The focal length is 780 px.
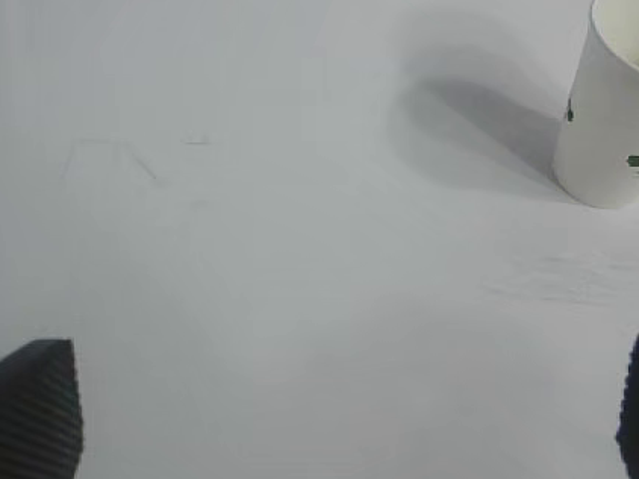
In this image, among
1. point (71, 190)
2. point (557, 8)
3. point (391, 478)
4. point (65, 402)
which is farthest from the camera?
point (557, 8)

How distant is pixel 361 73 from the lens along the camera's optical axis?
0.528m

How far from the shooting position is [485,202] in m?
0.467

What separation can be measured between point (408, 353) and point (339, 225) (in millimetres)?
88

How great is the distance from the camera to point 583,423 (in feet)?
1.272

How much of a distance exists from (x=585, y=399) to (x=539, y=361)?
2.9cm

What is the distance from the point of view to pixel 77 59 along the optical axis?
51.5 centimetres

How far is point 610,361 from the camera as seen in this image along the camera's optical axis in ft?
1.340

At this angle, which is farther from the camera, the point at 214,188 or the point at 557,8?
the point at 557,8

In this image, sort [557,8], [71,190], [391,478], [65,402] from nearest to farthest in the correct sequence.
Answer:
[65,402]
[391,478]
[71,190]
[557,8]

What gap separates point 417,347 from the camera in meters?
0.408

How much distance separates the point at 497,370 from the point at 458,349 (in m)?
0.023

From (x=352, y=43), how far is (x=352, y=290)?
0.204 meters

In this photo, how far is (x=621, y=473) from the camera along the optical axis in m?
0.374

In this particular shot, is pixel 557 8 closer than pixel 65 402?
No

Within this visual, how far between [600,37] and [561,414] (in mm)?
189

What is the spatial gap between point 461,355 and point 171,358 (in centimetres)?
14.7

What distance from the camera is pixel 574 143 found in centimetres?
44.7

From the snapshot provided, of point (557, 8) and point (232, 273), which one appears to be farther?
point (557, 8)

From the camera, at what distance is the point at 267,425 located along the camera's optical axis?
38.0 cm

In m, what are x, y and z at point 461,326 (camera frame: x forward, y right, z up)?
(0.416, 0.076, -0.046)

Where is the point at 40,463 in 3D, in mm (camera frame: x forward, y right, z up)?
(112, -38, -31)

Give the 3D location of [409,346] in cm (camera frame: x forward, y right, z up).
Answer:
(40.8, 4.7, -5.6)
